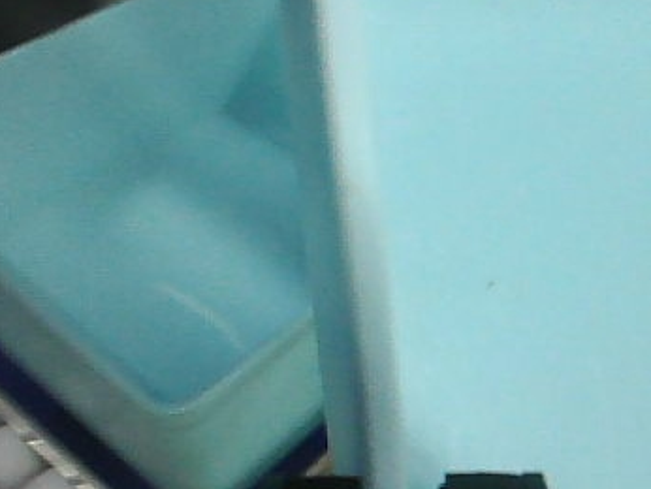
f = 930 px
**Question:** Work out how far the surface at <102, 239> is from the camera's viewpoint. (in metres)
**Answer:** 0.513 m, roughly.

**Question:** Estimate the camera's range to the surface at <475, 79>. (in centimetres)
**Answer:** 21.6 cm.

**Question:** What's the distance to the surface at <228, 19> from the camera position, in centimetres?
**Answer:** Roughly 53.7 cm.

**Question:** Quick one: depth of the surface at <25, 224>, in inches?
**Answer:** Maybe 20.0 in.

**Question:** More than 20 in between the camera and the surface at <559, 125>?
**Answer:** no

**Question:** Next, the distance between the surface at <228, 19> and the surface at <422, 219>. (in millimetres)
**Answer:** They're about 363 mm apart.

